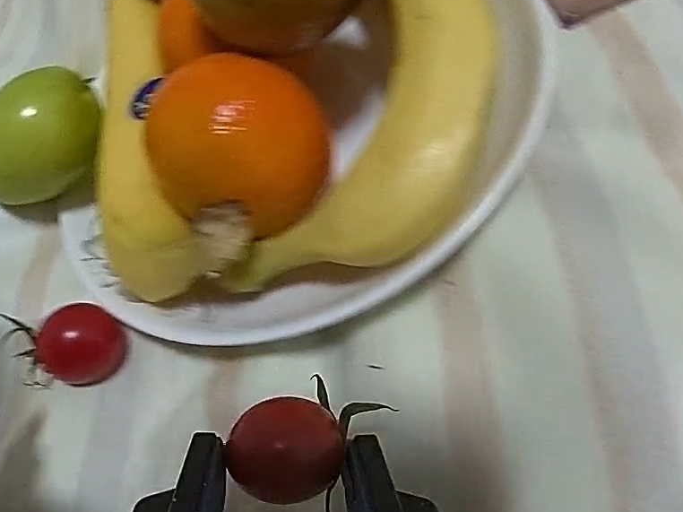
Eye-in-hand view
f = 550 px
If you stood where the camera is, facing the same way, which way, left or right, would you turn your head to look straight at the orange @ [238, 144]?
Left
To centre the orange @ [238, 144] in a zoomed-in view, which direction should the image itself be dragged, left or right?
Right
